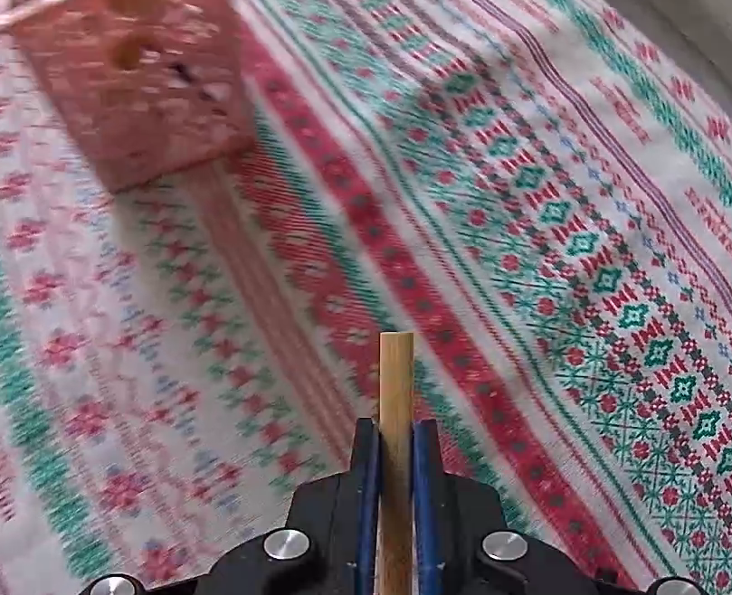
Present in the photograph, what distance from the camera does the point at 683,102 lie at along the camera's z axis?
0.754 ft

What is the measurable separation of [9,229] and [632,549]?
0.26 meters

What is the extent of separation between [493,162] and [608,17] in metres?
0.13

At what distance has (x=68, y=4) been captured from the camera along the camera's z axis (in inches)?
4.54

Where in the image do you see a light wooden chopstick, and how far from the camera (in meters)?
[397,370], 0.119 meters

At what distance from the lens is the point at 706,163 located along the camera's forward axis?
8.54 inches

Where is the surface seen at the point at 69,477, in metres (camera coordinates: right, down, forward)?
(-0.101, 0.060, 0.163)

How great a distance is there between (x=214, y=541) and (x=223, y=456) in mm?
28

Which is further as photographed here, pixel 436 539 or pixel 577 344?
pixel 577 344

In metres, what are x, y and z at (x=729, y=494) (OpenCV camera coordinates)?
(0.135, 0.074, 0.167)

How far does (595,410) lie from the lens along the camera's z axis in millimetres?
178

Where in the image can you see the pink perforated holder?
[147,91]

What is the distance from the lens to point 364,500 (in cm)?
9.3

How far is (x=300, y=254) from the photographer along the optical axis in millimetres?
195

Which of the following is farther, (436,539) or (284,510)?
(284,510)

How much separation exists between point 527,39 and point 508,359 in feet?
0.50

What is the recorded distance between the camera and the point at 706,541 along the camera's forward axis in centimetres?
16.1

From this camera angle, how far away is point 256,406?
0.18 metres

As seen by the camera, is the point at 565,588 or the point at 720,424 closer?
the point at 565,588
